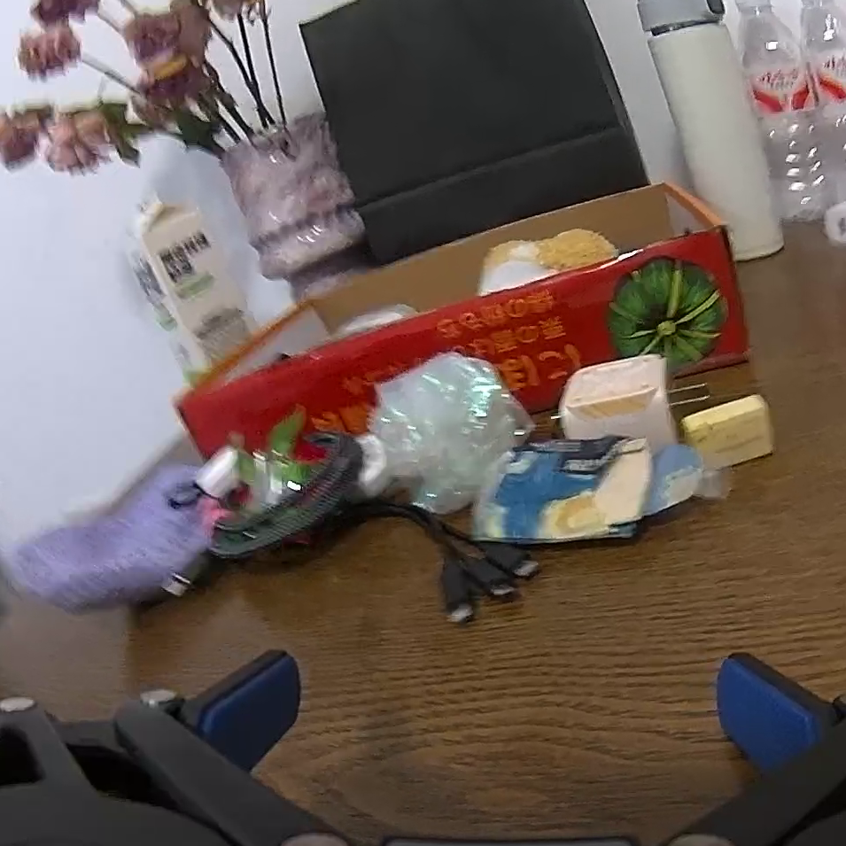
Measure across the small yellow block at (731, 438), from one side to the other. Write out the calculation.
Actual size ~ 2.4 cm
Edges: (719, 403), (740, 464)
Size in the image = sqrt((740 - 719)**2 + (464 - 403)**2) = 65 px
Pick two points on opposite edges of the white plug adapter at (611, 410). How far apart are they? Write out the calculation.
Actual size ~ 4.3 cm
Edges: (560, 420), (668, 400)
Size in the image = sqrt((668 - 560)**2 + (420 - 400)**2) = 110 px
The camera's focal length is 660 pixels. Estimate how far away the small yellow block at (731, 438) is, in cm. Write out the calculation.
Depth = focal length * actual size / size in the image = 660 * 2.4 / 65 = 24.4 cm
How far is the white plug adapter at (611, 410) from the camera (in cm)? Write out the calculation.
Depth = focal length * actual size / size in the image = 660 * 4.3 / 110 = 25.8 cm
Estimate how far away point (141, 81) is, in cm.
41.6
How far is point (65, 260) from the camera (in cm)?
79.4
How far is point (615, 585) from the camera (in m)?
0.209
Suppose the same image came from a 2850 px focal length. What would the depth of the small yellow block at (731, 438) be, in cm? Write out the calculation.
Depth = focal length * actual size / size in the image = 2850 * 2.4 / 65 = 105.2 cm
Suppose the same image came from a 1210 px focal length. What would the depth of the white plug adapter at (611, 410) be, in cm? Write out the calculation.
Depth = focal length * actual size / size in the image = 1210 * 4.3 / 110 = 47.3 cm
